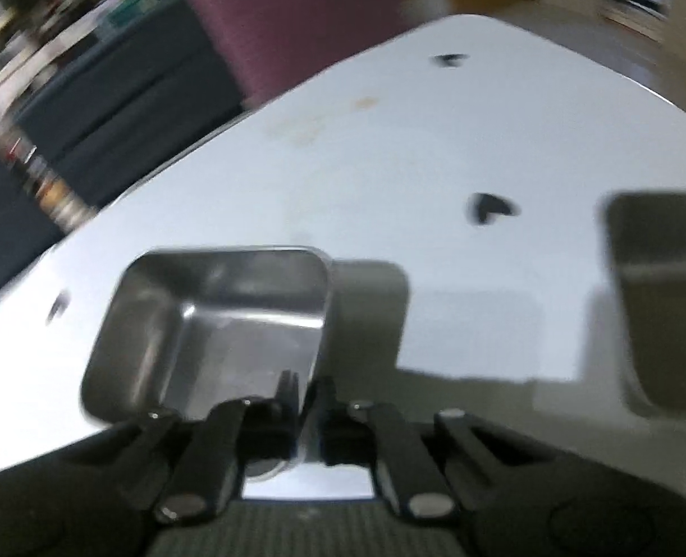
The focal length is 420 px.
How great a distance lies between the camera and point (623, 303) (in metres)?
0.176

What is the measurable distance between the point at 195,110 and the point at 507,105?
1.807 feet

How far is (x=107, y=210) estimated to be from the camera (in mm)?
354

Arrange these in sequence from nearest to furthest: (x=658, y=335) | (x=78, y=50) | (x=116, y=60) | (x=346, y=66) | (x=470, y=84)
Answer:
(x=658, y=335) < (x=470, y=84) < (x=346, y=66) < (x=116, y=60) < (x=78, y=50)

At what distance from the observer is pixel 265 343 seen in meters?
0.192

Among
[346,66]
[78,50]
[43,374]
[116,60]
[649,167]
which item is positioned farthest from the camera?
[78,50]

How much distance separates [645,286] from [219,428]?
0.209 metres

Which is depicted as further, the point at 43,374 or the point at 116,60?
the point at 116,60

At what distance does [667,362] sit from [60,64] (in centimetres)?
192.6

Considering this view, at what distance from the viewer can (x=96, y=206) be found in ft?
2.158

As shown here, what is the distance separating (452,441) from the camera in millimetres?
72

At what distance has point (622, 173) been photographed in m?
0.220

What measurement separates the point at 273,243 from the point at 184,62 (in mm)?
511

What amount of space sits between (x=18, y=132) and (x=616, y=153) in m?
0.769

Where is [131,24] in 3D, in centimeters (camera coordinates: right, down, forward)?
(-32.0, -40.4, 50.8)

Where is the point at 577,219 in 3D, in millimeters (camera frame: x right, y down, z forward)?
(134, -34, 211)

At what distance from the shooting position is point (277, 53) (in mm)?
1380

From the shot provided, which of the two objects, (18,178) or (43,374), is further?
(18,178)

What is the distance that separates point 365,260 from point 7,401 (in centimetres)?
31.1

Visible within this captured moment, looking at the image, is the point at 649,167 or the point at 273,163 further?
the point at 273,163

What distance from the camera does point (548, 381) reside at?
0.556ft

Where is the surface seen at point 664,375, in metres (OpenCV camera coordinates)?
(0.152, 0.043, 0.151)

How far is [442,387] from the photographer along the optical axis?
0.600 ft
